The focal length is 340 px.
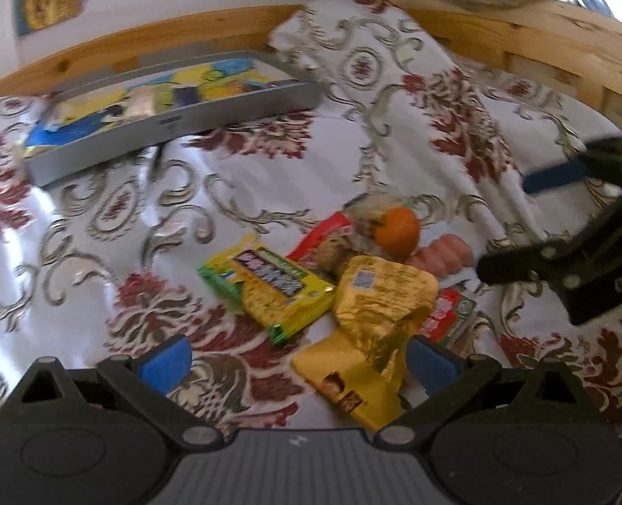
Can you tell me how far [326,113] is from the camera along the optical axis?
368mm

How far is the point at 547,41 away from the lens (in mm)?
351

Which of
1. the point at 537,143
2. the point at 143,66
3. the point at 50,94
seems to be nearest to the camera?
the point at 537,143

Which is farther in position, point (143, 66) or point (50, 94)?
point (143, 66)

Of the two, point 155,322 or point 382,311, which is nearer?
point 382,311

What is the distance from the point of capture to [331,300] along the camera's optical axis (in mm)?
212

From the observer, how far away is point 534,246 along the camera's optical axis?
0.131m

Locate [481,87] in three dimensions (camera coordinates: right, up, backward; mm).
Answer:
(212, 204, -340)

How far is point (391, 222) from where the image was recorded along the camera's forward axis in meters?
0.236

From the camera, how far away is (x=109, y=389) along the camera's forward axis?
0.248ft

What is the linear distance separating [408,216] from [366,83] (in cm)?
24.8

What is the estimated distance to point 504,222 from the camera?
258mm

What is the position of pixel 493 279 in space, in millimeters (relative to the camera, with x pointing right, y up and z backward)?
(94, -13, -154)

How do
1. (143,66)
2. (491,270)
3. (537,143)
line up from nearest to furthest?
(491,270) < (537,143) < (143,66)

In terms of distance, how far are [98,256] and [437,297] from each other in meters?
0.251

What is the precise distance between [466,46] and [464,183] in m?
0.396

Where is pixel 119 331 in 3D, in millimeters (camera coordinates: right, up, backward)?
(-138, -57, -209)

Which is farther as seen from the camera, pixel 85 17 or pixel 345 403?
pixel 85 17

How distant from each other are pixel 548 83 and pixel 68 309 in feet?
2.240

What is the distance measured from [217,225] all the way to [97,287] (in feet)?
0.375

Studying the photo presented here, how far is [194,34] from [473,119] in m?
0.468

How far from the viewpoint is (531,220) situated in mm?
243

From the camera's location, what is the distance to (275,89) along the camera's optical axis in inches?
13.51
